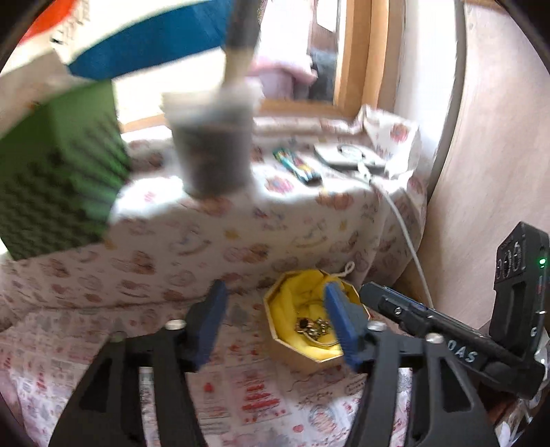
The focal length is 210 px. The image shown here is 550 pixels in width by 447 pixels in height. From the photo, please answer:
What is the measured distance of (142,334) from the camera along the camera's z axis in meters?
0.209

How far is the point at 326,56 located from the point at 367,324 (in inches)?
16.51

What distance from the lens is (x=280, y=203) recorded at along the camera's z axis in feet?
0.652

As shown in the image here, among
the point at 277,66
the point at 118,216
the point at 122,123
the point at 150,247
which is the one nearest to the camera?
the point at 118,216

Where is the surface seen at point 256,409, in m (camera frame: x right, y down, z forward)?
(-0.017, 0.186, 0.160)

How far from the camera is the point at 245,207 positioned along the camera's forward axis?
191 mm

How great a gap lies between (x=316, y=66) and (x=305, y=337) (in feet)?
1.418

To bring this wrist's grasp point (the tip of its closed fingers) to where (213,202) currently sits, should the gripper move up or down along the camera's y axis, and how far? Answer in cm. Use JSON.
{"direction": "up", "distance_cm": 6.0}

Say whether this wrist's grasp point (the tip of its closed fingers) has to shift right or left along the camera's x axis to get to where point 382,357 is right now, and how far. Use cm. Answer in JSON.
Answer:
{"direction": "right", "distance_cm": 3.8}

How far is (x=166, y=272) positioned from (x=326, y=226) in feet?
0.623

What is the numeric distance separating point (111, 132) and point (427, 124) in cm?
41.4

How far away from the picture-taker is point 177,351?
6.2 centimetres

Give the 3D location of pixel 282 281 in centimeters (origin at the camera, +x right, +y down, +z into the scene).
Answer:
(1.1, 6.2, 24.6)

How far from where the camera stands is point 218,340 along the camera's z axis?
22.2 centimetres

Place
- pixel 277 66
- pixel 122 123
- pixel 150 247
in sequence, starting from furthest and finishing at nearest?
pixel 277 66 → pixel 122 123 → pixel 150 247

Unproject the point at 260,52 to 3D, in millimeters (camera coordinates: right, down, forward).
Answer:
(-22, -283, 249)

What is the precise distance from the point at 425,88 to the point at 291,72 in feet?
0.735

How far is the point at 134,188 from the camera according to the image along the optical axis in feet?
0.644

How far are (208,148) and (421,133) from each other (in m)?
0.302

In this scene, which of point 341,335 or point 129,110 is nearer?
point 341,335

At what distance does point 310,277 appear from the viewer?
0.825ft

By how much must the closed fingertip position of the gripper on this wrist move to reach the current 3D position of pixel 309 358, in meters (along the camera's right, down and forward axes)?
(0.033, 0.084, 0.036)

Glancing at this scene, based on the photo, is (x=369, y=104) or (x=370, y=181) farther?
(x=369, y=104)

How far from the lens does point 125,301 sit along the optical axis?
0.229m

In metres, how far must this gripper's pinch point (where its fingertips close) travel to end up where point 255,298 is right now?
0.154

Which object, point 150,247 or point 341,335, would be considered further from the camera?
point 150,247

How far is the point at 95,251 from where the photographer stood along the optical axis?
16.3cm
